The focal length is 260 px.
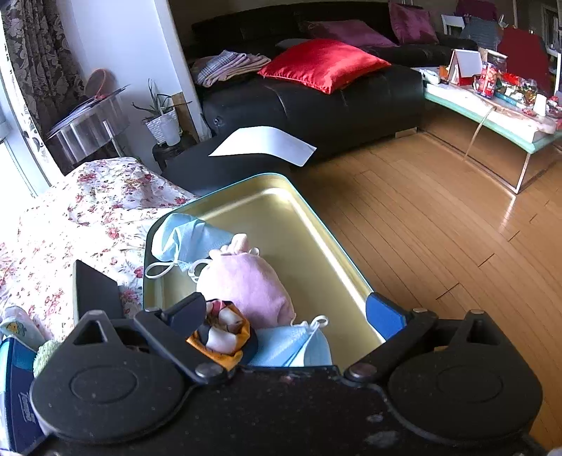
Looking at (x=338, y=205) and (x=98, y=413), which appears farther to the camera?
(x=338, y=205)

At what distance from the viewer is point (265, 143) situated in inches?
25.86

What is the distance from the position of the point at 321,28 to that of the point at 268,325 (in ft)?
7.094

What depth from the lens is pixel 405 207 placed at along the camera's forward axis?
0.793 m

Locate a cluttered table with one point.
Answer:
(498, 105)

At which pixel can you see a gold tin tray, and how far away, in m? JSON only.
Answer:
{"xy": [309, 224], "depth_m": 0.294}

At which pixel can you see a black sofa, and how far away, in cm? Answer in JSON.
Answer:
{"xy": [316, 98], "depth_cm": 82.9}

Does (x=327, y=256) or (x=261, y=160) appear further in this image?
(x=261, y=160)

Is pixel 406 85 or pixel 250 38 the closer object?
pixel 406 85

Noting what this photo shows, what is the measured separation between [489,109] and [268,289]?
104.1cm

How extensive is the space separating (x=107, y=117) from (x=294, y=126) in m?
0.656

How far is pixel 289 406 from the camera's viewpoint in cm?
4.9

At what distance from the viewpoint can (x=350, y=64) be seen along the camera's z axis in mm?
818

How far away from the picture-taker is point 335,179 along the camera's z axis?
955 mm

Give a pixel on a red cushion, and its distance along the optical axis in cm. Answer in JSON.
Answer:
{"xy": [323, 63], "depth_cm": 83.0}

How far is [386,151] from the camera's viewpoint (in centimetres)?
104.8

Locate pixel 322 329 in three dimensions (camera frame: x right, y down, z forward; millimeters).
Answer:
(31, 83, 212)

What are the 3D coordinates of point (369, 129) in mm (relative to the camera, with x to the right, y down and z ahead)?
(348, -429, 1005)

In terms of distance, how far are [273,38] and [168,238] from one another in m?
2.077

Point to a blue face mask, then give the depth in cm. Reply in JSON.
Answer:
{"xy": [189, 239], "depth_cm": 26.2}

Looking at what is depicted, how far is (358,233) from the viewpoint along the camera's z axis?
2.479 feet

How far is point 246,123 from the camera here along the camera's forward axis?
80.3 cm
